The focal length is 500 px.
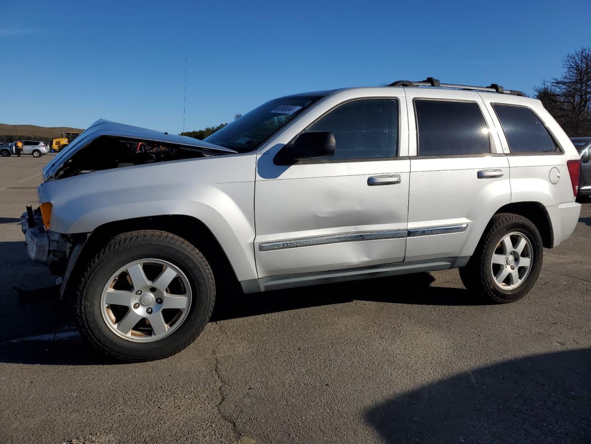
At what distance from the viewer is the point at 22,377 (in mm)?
3109

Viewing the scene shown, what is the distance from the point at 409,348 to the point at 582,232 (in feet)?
19.6

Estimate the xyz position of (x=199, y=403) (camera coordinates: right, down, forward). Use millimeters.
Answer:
(-545, 1028, 2867)

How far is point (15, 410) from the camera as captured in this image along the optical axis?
2.74 metres

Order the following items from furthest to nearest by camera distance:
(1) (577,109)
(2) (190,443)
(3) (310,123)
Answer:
(1) (577,109) > (3) (310,123) > (2) (190,443)

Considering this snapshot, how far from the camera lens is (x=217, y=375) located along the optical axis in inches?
126

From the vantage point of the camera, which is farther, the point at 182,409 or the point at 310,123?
the point at 310,123

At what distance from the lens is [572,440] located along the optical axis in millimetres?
2551

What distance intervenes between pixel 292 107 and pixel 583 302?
10.5 ft

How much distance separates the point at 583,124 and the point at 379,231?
1413 inches

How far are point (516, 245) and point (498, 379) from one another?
5.62ft

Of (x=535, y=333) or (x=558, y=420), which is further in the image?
(x=535, y=333)

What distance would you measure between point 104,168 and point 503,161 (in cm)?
328

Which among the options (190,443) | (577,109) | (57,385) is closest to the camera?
(190,443)

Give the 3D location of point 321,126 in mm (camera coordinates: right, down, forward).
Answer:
(198, -723, 3824)

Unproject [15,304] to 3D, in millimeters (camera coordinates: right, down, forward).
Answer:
(-2398, 703, 4324)

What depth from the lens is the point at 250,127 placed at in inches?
168

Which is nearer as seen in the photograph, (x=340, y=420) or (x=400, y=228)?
(x=340, y=420)

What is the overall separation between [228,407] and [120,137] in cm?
188

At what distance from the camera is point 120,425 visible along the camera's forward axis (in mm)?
2627

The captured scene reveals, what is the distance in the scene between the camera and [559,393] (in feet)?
9.87

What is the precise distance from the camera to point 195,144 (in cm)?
364

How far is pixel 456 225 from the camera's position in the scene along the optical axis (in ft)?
13.7
